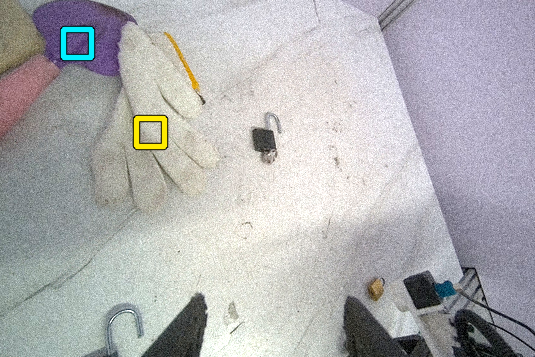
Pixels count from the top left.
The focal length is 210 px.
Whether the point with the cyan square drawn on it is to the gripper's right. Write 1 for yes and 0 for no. 0
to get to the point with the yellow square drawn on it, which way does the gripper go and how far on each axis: I'd say 126 millimetres left, 37 millimetres up and 157 millimetres forward.
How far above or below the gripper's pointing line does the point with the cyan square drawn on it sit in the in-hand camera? Should be 110 millimetres up.
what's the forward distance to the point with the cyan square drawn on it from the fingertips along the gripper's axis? Estimated 171 millimetres.
